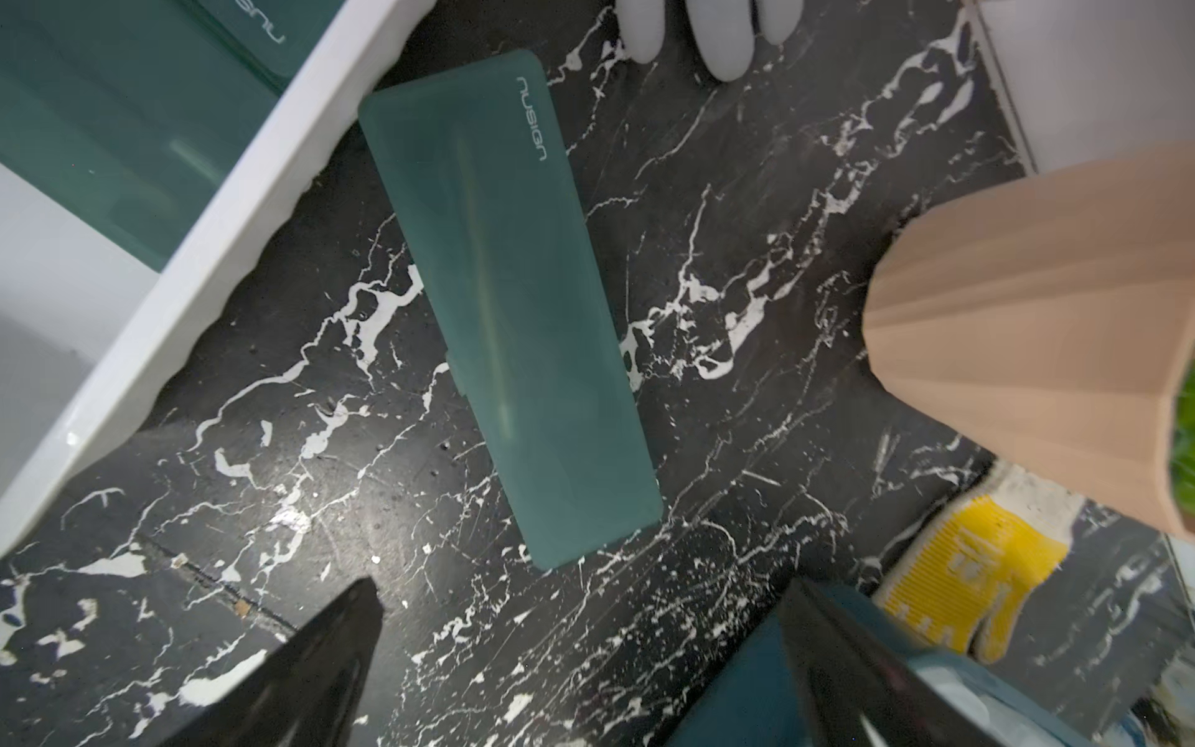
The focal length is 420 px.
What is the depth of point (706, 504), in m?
0.24
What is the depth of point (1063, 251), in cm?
14.4
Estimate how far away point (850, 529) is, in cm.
26.8
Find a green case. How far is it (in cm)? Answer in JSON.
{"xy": [462, 131], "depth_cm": 14.9}
